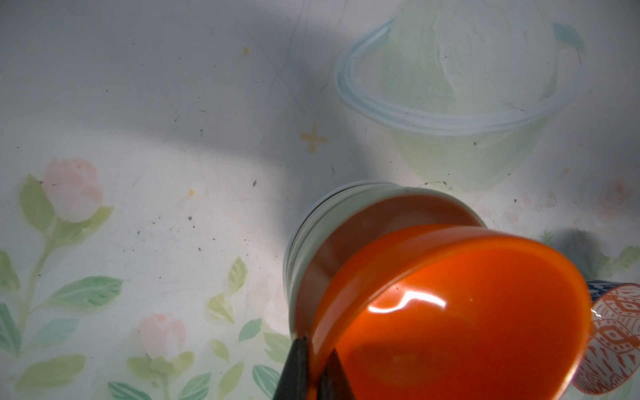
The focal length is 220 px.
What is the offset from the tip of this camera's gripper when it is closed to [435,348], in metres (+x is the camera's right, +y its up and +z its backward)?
(0.069, -0.020, -0.031)

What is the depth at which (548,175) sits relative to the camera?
25.3 cm

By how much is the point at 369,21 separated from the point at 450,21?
7.9cm

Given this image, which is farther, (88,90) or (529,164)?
(529,164)

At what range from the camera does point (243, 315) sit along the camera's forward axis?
21.2 cm

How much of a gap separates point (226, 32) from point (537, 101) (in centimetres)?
30.9

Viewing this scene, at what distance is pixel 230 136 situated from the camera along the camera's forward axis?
185 mm

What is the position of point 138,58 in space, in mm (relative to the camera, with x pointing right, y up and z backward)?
(-129, 107, -166)

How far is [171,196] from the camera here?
18.5 centimetres

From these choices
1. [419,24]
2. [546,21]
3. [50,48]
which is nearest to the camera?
[50,48]

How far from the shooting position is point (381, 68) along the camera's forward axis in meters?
0.199

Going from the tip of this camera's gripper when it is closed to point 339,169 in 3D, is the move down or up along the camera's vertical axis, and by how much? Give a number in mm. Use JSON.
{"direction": "up", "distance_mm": 88}

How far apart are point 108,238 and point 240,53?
0.175m

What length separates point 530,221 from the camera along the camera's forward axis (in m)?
0.258

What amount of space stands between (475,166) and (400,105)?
103 millimetres

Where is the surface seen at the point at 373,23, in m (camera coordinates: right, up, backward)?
(0.052, 0.152, -0.192)

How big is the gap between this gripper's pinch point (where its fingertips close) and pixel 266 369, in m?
0.167

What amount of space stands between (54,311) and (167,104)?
18.2 cm

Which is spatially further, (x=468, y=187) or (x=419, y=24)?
(x=468, y=187)

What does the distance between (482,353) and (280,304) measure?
0.158m

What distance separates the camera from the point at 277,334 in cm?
22.2

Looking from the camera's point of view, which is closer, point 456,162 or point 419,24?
point 419,24

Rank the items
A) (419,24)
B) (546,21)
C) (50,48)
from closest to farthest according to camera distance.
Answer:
1. (50,48)
2. (419,24)
3. (546,21)

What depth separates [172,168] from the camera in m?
0.182

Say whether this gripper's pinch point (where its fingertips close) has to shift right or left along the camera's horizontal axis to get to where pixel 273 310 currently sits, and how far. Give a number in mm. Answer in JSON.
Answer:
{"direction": "left", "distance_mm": 38}

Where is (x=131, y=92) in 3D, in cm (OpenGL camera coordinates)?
(-13.6, 8.5, -16.8)

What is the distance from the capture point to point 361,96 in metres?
0.200
